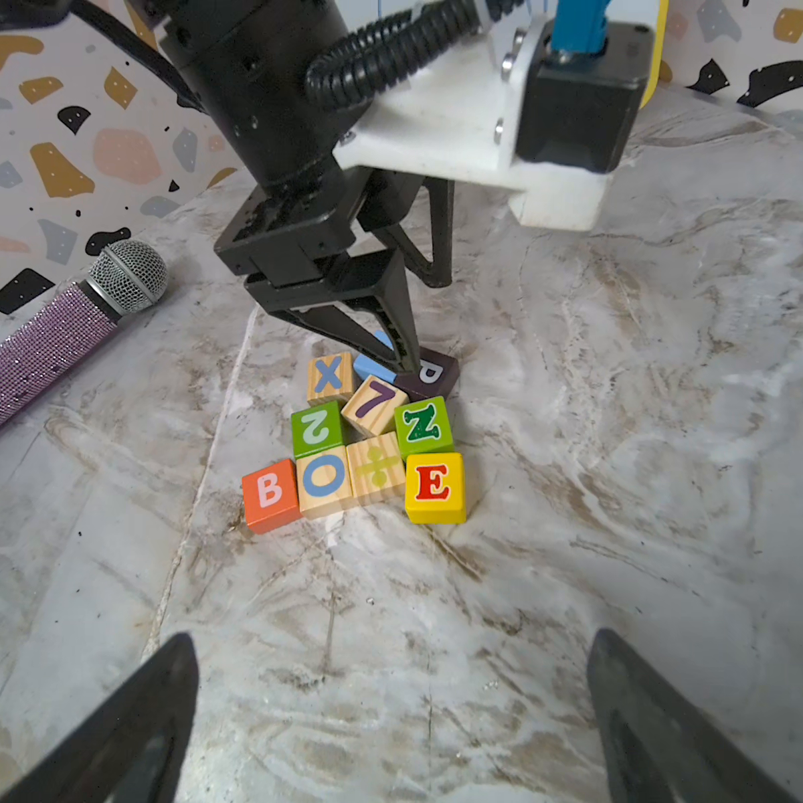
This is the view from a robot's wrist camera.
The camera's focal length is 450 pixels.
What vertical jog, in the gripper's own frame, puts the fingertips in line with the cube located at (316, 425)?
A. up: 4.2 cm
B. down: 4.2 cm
B
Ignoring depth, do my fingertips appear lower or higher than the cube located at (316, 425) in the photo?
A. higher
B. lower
B
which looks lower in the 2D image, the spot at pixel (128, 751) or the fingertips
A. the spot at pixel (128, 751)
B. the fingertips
A
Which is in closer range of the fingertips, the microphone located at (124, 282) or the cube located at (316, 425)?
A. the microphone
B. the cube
B
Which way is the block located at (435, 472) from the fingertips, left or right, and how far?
Right: 2.0 cm.
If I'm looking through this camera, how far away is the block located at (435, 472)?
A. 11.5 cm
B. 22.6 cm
B
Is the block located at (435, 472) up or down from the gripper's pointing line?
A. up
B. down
B
